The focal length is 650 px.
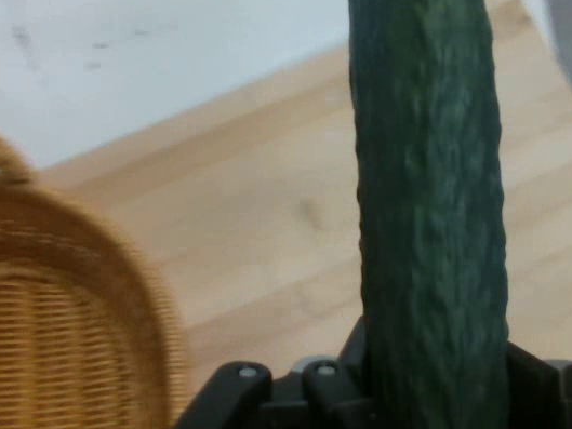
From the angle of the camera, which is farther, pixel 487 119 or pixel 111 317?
pixel 111 317

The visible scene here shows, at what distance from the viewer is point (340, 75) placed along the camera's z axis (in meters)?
0.443

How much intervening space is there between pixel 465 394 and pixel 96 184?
35.2 centimetres

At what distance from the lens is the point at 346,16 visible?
1.493 ft

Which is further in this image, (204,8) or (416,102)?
(204,8)

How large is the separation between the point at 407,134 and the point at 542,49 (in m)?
0.350

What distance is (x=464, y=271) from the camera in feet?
0.431

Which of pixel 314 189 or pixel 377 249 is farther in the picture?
pixel 314 189

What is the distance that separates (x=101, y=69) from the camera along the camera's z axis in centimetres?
45.8

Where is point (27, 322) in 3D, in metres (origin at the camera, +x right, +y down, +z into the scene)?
(-0.159, 0.067, 0.410)

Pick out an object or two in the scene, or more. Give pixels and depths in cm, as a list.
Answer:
- cucumber (429, 210): 13.3 cm
- basket (58, 329): 40.8 cm

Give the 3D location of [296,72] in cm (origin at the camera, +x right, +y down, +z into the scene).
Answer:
(0.7, -9.6, 44.7)

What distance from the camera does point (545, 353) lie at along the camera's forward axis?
0.391m

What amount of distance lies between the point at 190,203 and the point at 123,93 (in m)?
0.092

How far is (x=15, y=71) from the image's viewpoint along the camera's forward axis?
0.463 meters

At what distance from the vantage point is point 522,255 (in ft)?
1.331

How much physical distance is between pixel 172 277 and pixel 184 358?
9.9 centimetres

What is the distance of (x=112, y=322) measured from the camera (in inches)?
15.92
